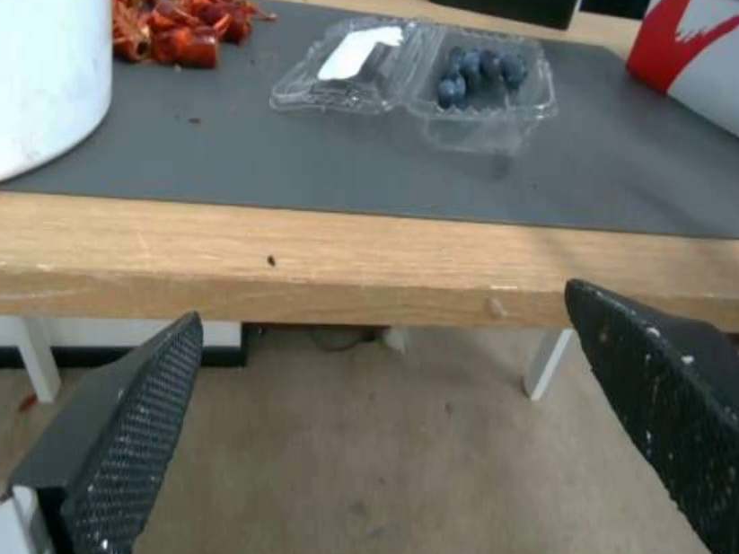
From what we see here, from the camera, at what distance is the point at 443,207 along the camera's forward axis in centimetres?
27.4

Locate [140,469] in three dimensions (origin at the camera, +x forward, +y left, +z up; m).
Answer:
(0.084, 0.046, -0.029)

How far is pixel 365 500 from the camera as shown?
970 millimetres

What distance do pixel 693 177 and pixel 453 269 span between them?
26.7cm

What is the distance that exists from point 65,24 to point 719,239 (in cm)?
41.2

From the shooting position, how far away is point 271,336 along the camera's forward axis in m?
1.23

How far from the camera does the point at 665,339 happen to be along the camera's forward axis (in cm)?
8.9

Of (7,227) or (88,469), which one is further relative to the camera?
(7,227)

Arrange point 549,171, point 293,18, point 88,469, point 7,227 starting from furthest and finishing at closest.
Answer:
point 293,18 > point 549,171 > point 7,227 > point 88,469

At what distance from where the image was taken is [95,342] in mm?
1024

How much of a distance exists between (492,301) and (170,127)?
0.22 m

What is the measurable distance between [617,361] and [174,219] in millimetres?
202

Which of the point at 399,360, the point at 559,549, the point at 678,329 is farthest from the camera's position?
the point at 399,360

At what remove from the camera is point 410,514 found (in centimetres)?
96.9

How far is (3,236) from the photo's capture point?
19.3 cm

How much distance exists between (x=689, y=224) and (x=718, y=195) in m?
0.07

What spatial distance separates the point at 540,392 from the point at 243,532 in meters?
0.84

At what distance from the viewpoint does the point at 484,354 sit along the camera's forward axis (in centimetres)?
133.8

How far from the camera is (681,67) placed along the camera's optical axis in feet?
1.64

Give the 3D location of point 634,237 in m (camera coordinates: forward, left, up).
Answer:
(0.292, -0.171, 0.019)

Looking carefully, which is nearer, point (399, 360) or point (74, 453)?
point (74, 453)

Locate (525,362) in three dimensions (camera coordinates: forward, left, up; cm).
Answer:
(135.8, -47.4, -19.6)

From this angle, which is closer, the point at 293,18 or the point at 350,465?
the point at 293,18
